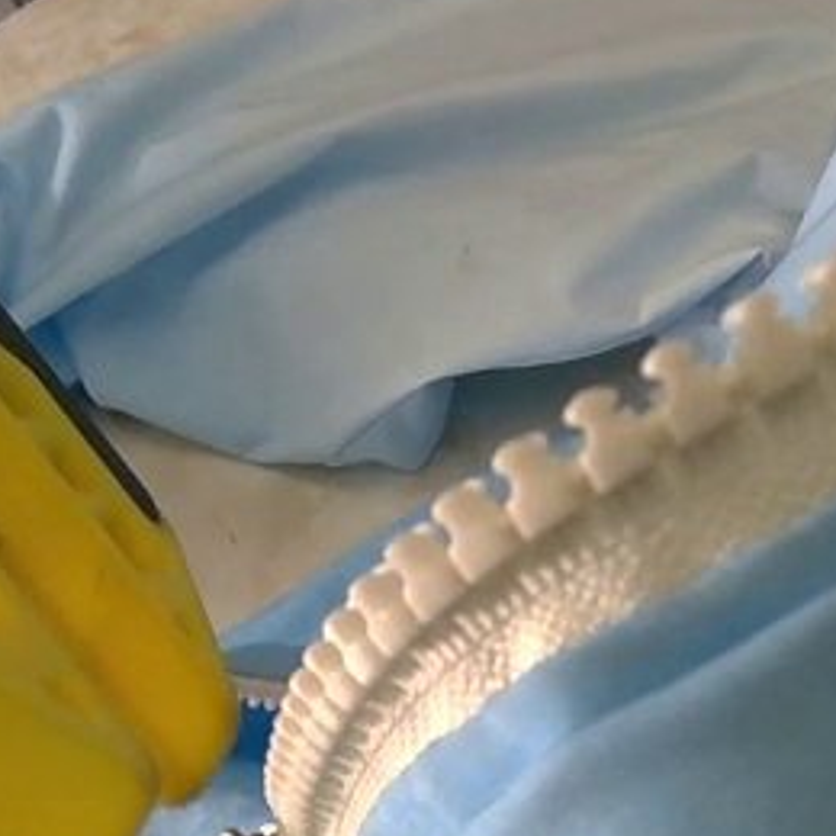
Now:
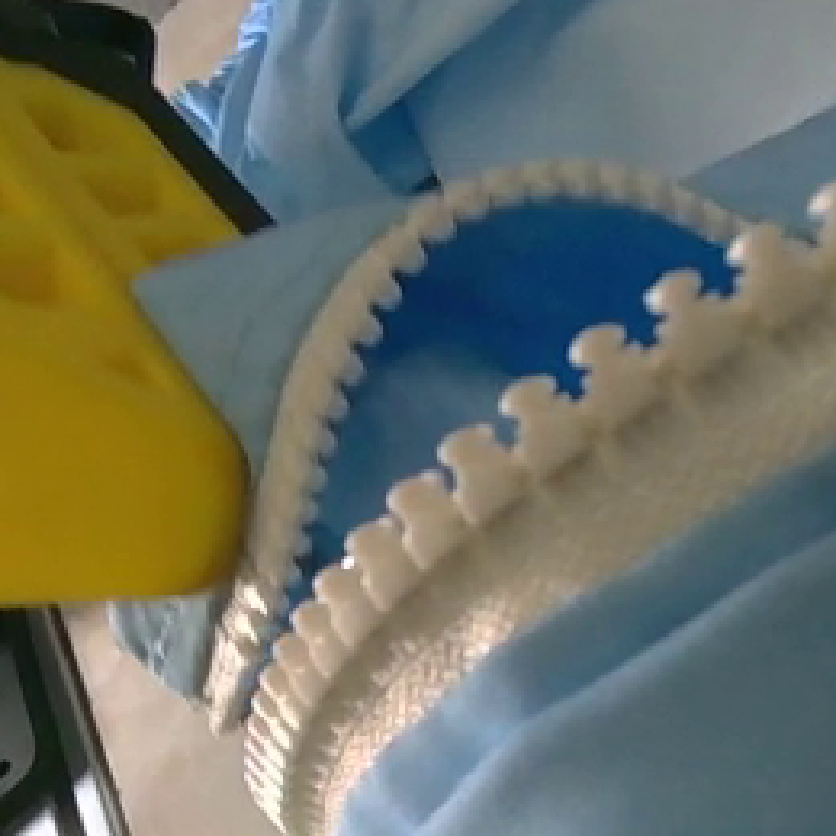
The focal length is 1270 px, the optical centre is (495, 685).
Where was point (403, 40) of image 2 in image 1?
[55, 263]
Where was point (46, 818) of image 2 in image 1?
out of view
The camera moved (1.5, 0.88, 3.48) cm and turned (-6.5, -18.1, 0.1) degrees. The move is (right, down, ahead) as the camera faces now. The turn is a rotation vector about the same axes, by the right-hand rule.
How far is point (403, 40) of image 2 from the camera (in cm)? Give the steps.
Same point in image 1: (55, 263)
Lens distortion: small
Without the rotation = (55, 263) rotated by (6.5, 18.1, -0.1) degrees = (463, 125)
Disparity in y = 125 − 40 = 85 px
Pixels from centre = 125 − 685 = -560 px
Depth = (focal length × move down − pixels from centre × move ahead) ÷ disparity = (1270 × 0.88 − (-560) × 3.48) ÷ 85 = (1117.6 − (-1948.8)) ÷ 85 = 3066.4 ÷ 85 = 36.1 cm
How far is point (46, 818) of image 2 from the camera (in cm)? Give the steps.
Same point in image 1: out of view, so can't triangulate
Depth by eye ≈ 38.9 cm
